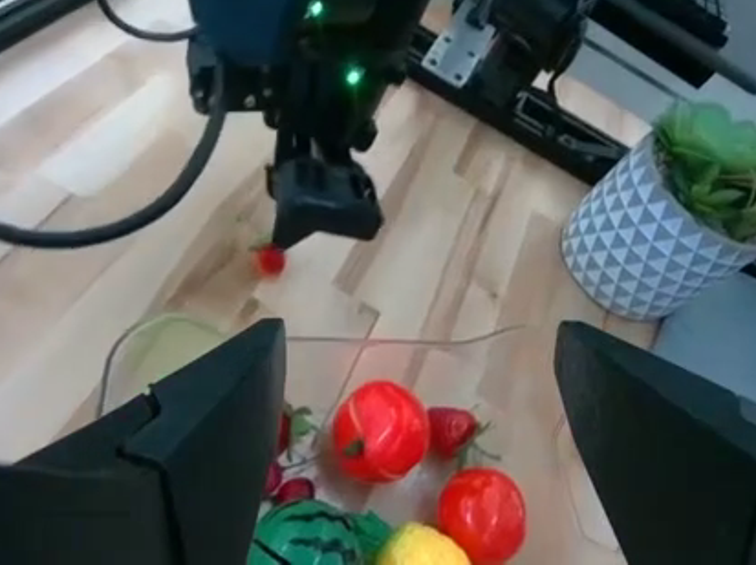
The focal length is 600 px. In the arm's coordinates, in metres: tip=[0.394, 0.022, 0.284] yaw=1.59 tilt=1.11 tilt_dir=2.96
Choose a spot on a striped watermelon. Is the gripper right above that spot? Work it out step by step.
Striped watermelon: pixel (304, 536)
Where the gripper would land: below the picture
Offset right in the picture ≈ 0.039 m
Offset up in the picture ≈ 0.023 m
Picture right, in the arm's axes = (cos(yaw), sin(yaw)) = (cos(1.59), sin(1.59)) = (-0.019, 1.000)
Picture up, in the arm's axes = (-sin(yaw), cos(yaw)) = (-1.000, -0.019)
Move = offset right · picture right + offset up · picture up = 0.039 · (-0.019, 1.000) + 0.023 · (-1.000, -0.019) = (-0.024, 0.039) m
Target = tip + move = (0.394, 0.022) + (-0.024, 0.039) = (0.370, 0.061) m
Distance to move = √((-0.024)² + 0.039²) = 0.046 m
Lined up (within 0.02 m)? 0.046 ≥ 0.02, so no
